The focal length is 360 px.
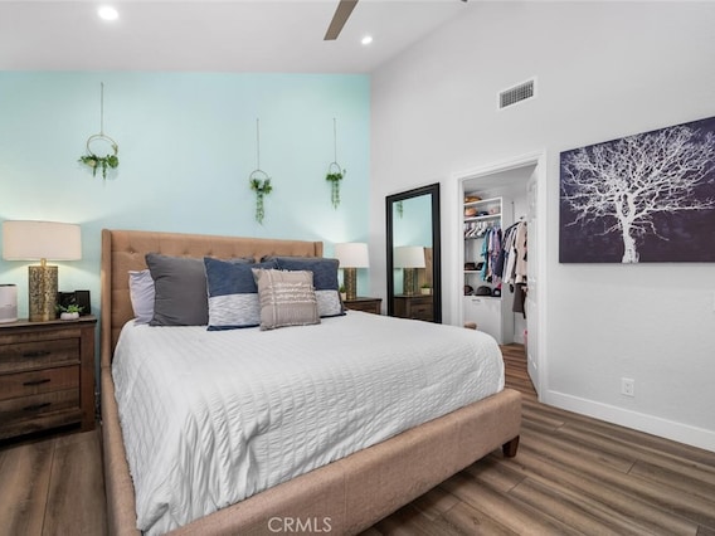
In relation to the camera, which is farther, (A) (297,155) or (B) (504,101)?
(A) (297,155)

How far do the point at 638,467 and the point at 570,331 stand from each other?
101 cm

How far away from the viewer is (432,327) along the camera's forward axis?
7.26 feet

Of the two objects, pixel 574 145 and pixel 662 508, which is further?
pixel 574 145

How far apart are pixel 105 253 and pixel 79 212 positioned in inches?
16.7

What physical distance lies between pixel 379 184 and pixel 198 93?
85.7 inches

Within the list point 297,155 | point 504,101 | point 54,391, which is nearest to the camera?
point 54,391

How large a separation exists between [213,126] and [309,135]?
3.41 feet

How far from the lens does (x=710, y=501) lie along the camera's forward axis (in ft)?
5.63

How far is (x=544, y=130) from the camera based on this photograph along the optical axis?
2908 mm

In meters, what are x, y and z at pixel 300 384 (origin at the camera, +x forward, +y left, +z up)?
(1.24, 0.20, -0.41)

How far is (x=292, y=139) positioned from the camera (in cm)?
383

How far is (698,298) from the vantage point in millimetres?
2245

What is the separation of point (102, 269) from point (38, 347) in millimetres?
674

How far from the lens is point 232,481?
1.05 metres

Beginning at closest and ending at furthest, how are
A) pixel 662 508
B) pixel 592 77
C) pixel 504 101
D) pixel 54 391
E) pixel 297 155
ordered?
pixel 662 508
pixel 54 391
pixel 592 77
pixel 504 101
pixel 297 155

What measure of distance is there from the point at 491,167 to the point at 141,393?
3.10m

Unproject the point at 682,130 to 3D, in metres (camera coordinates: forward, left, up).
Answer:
(2.26, -1.97, 0.84)

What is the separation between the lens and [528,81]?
301 cm

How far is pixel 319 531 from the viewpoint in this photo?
47.2 inches

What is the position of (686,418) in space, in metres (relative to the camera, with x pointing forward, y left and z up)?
(2.29, -2.02, -0.92)

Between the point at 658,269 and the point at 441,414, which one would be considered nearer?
the point at 441,414

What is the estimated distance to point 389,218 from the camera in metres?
4.28
